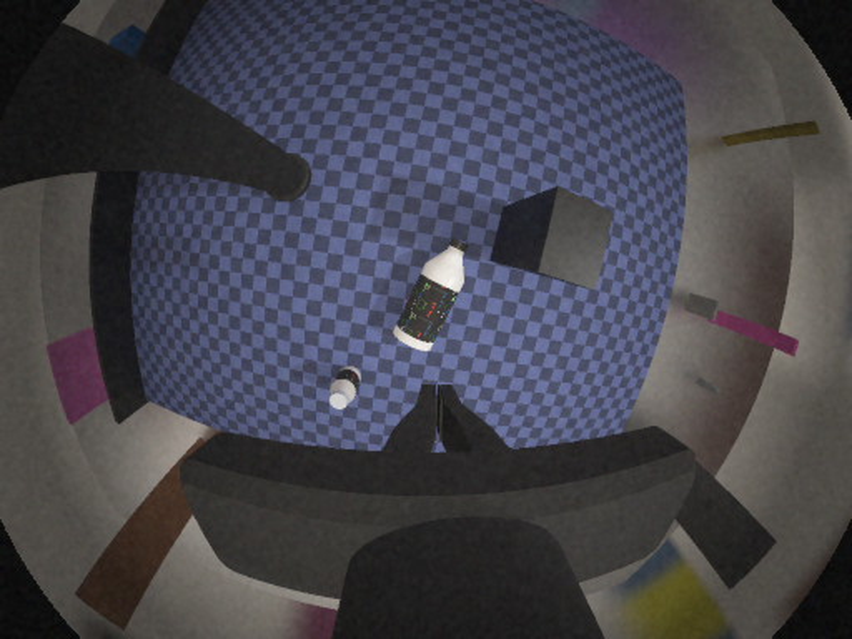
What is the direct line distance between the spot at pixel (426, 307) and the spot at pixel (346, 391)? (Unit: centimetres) approx. 19.4 centimeters
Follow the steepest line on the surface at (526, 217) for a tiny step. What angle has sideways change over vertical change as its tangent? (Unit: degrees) approx. 0°
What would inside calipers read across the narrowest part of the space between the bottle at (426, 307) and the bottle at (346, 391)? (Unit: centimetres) approx. 11.3 centimeters
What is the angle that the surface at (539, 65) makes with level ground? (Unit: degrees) approx. 0°
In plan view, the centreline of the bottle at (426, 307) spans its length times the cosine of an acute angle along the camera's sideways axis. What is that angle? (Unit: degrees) approx. 64°
